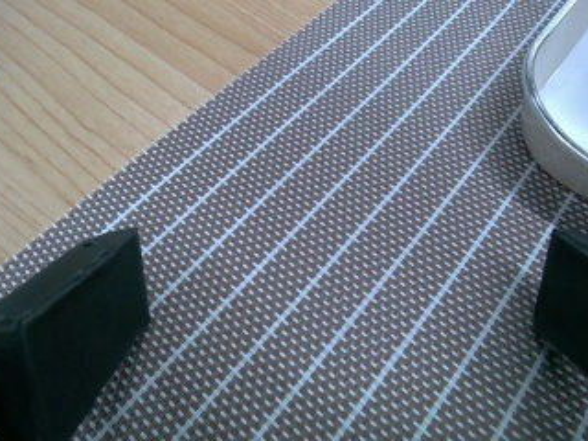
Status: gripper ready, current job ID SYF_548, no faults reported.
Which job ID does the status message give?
The job ID is SYF_548.
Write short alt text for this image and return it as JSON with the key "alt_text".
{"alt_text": "Gripper's view of a striped woven mat on a wooden surface, with a rounded metal-edged object partly in view"}
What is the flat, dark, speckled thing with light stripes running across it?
A woven placemat
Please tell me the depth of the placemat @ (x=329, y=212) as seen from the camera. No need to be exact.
11 centimetres.
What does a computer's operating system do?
It manages the computer's hardware and lets other programs run on it.
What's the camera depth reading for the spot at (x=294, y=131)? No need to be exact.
12 centimetres.
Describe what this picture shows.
A dark woven mat with pale stripes lies on a light wood-grain surface, with part of a rounded metallic-rimmed object at the upper right and black gripper fingers at both sides.
